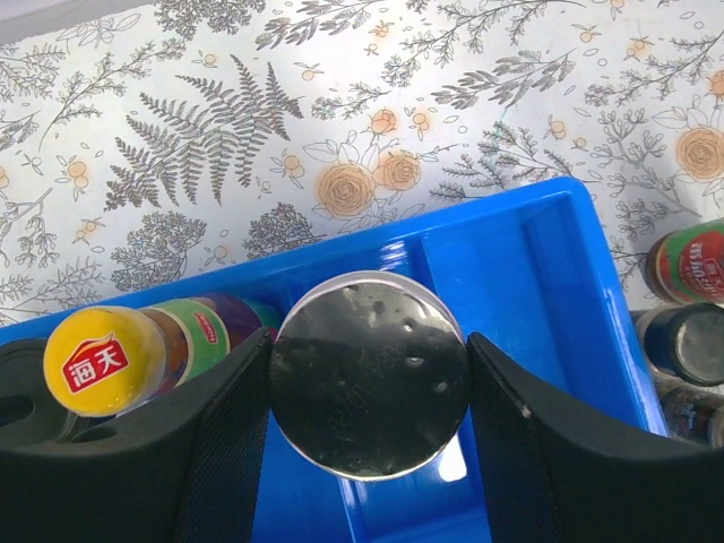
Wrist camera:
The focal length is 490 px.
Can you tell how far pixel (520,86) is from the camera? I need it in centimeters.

35.3 cm.

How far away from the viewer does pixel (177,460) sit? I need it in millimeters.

71 mm.

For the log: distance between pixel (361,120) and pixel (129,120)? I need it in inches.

6.7 in.

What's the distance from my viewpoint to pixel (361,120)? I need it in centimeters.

35.4 cm.

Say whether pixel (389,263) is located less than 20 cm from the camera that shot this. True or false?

False.

